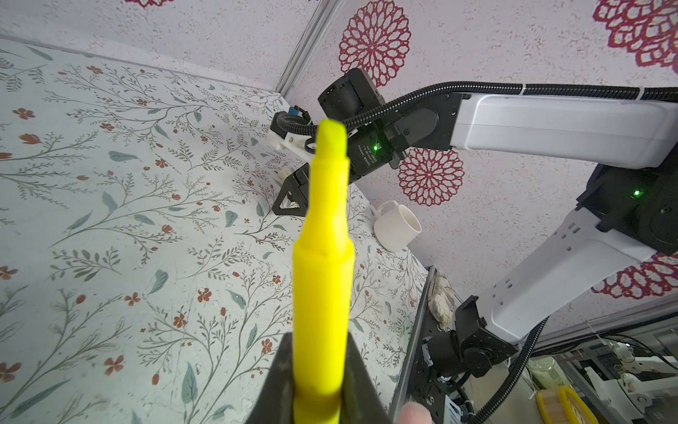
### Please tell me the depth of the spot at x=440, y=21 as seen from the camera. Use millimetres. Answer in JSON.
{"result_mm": 591}

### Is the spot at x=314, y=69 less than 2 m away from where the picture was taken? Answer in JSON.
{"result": true}

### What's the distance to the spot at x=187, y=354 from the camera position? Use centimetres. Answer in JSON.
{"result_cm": 23.5}

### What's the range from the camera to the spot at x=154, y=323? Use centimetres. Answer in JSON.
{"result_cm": 23.4}

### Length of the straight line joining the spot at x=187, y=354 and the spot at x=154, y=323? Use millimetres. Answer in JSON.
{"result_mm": 43}

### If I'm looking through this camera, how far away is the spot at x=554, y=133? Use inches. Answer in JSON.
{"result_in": 9.8}

